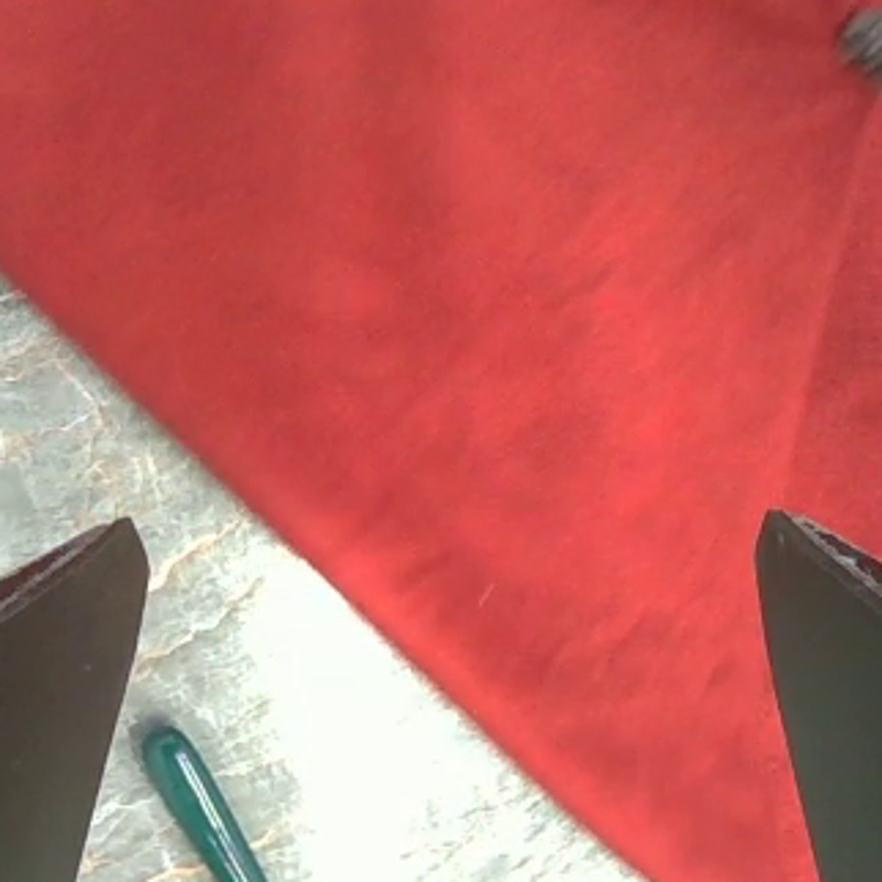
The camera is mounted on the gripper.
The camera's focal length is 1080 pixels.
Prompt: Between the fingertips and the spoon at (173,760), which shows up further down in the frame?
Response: The spoon at (173,760)

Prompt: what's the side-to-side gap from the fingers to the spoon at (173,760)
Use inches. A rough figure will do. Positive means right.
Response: -3

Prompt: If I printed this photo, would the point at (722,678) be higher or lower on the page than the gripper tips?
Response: Lower

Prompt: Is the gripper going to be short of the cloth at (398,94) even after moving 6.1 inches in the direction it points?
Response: Yes

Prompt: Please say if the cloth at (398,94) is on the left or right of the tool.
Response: left

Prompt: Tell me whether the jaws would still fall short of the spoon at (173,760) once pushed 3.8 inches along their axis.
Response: No

